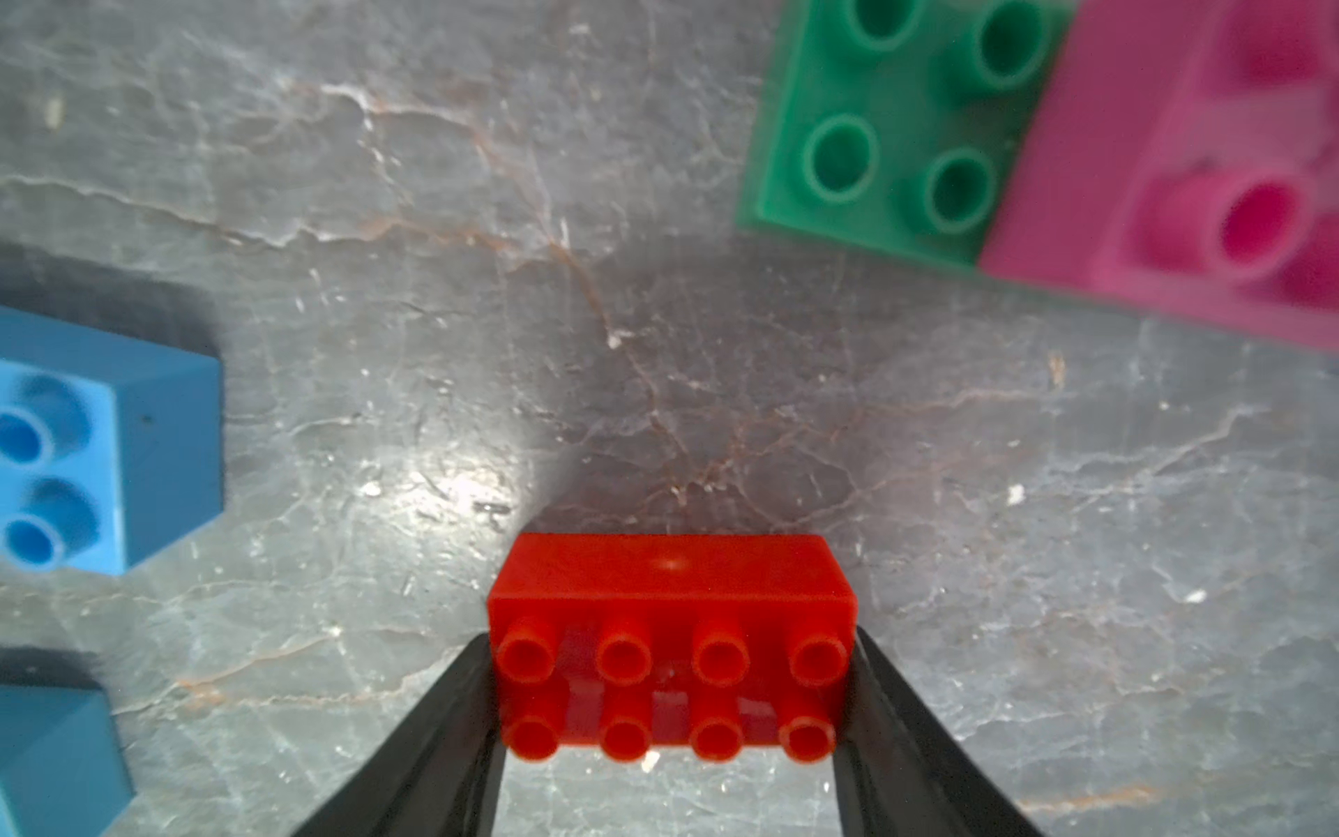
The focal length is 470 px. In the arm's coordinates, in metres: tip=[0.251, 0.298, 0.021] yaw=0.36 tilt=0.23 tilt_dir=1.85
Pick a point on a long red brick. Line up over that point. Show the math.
Long red brick: at (670, 637)
Where the gripper would land: (685, 677)
Error right in the image ≈ -0.003 m
Error up in the image ≈ 0.016 m
Image right, in the arm's axes = (cos(yaw), sin(yaw)) = (cos(0.36), sin(0.36)) = (0.936, 0.352)
Image up, in the arm's axes = (-sin(yaw), cos(yaw)) = (-0.352, 0.936)
Move = error right × image right + error up × image up = -0.003 × (0.936, 0.352) + 0.016 × (-0.352, 0.936) = (-0.008, 0.014) m
Goal = tip + move = (0.251, 0.298) + (-0.008, 0.014) = (0.243, 0.312) m
Distance to move = √((-0.008)² + 0.014²) = 0.016 m
Lined up already (within 0.02 m)? 0.016 < 0.02, so yes
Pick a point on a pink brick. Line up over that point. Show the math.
Pink brick: at (1188, 166)
Where the gripper would land: (685, 677)
Error right in the image ≈ 0.046 m
Error up in the image ≈ 0.083 m
Image right, in the arm's axes = (cos(yaw), sin(yaw)) = (cos(0.36), sin(0.36)) = (0.936, 0.352)
Image up, in the arm's axes = (-sin(yaw), cos(yaw)) = (-0.352, 0.936)
Move = error right × image right + error up × image up = 0.046 × (0.936, 0.352) + 0.083 × (-0.352, 0.936) = (0.014, 0.094) m
Goal = tip + move = (0.251, 0.298) + (0.014, 0.094) = (0.265, 0.392) m
Distance to move = √(0.014² + 0.094²) = 0.095 m
Lined up already (within 0.02 m)? 0.095 ≥ 0.02, so no
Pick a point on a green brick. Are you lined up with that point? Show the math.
Green brick: at (892, 123)
Where the gripper would land: (685, 677)
Error right in the image ≈ 0.025 m
Error up in the image ≈ 0.092 m
Image right, in the arm's axes = (cos(yaw), sin(yaw)) = (cos(0.36), sin(0.36)) = (0.936, 0.352)
Image up, in the arm's axes = (-sin(yaw), cos(yaw)) = (-0.352, 0.936)
Move = error right × image right + error up × image up = 0.025 × (0.936, 0.352) + 0.092 × (-0.352, 0.936) = (-0.009, 0.095) m
Goal = tip + move = (0.251, 0.298) + (-0.009, 0.095) = (0.242, 0.393) m
Distance to move = √((-0.009)² + 0.095²) = 0.095 m
Lined up (within 0.02 m)? 0.095 ≥ 0.02, so no
